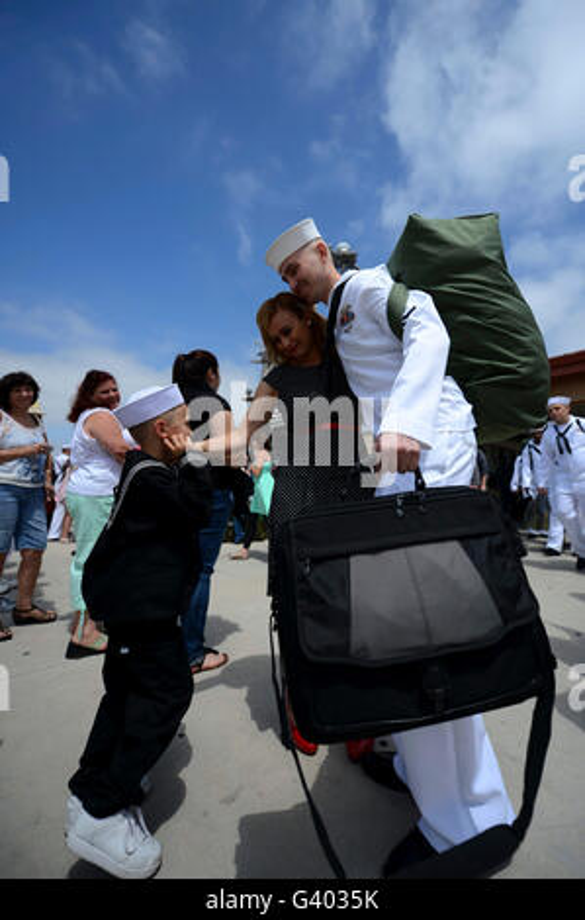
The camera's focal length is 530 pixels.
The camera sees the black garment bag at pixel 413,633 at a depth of 99.9 cm.
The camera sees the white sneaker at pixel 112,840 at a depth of 125.7 cm.
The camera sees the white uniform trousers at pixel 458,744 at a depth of 121.6 cm.
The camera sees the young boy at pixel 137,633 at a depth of 137.9 cm.
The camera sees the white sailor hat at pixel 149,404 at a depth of 149.6 cm.
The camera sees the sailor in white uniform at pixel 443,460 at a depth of 127.7 cm.
